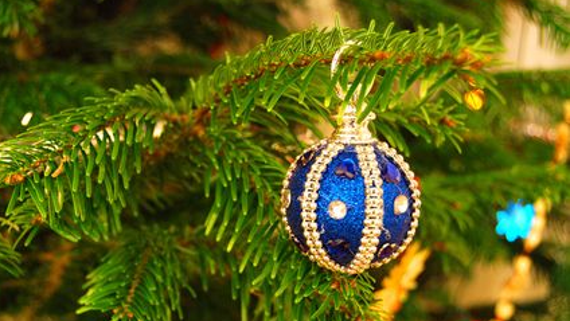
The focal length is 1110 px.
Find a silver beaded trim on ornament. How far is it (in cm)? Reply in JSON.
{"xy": [311, 208], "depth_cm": 50.4}
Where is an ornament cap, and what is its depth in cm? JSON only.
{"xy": [352, 128], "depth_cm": 51.5}
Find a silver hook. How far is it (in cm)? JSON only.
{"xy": [335, 65], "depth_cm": 47.5}
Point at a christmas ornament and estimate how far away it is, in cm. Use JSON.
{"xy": [351, 200], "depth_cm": 50.4}
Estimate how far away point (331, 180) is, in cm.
50.4
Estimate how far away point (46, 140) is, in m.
0.502
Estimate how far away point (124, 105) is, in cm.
52.9
